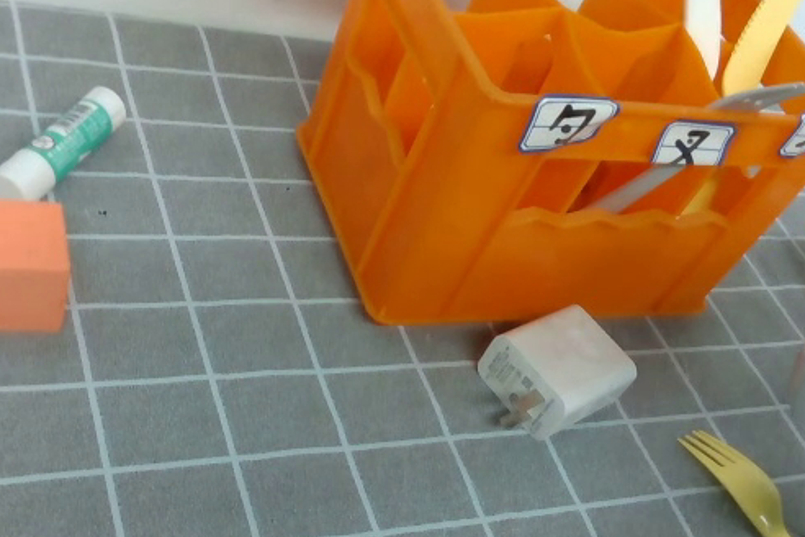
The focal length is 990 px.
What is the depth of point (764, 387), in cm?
49.1
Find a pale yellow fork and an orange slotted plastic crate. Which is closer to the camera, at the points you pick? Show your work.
Pale yellow fork: at (745, 480), depth ≈ 44.1 cm
Orange slotted plastic crate: at (460, 226), depth ≈ 38.7 cm
Comparison: 38.7 < 44.1
Closer to the camera: orange slotted plastic crate
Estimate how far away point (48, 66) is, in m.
0.469
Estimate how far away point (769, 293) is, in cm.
54.2
